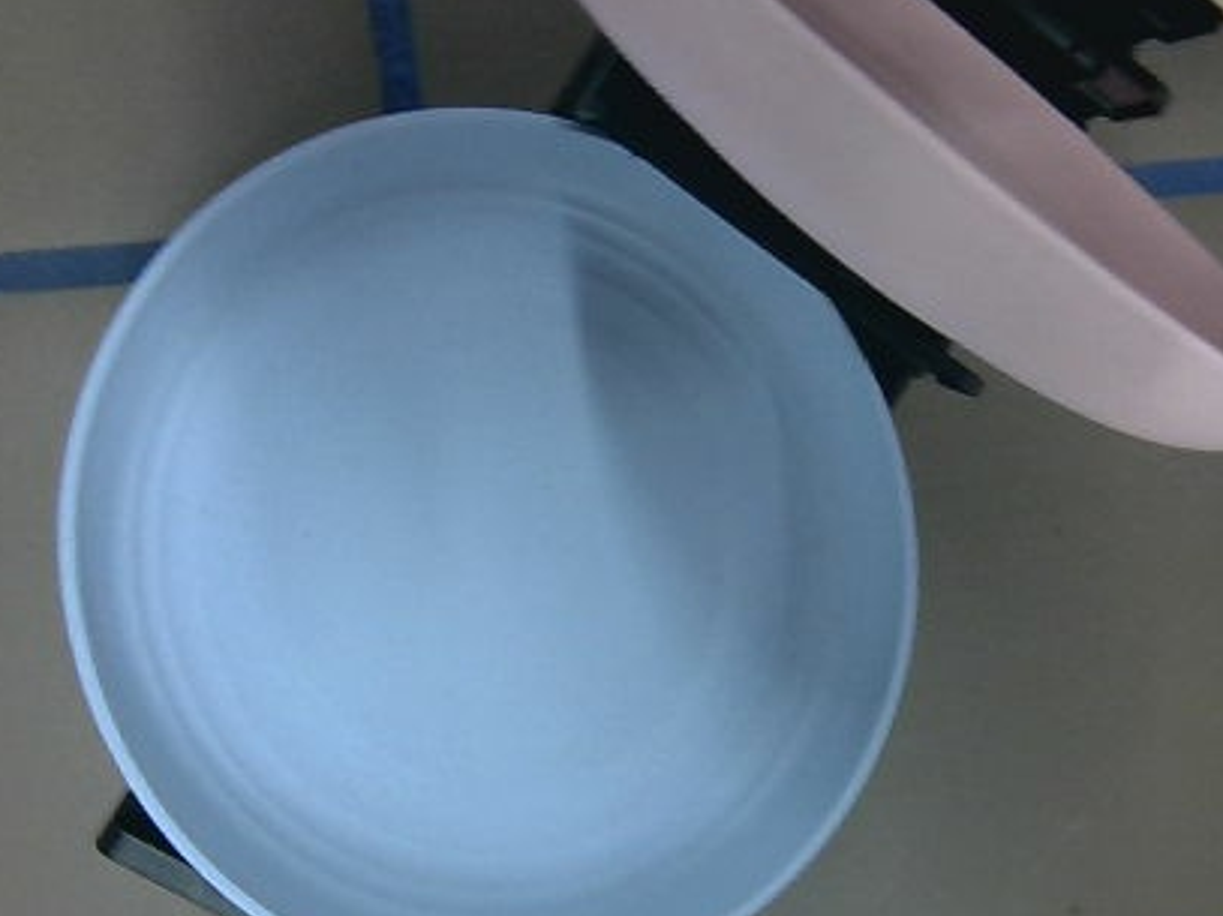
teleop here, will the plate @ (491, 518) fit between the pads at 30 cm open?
Yep.
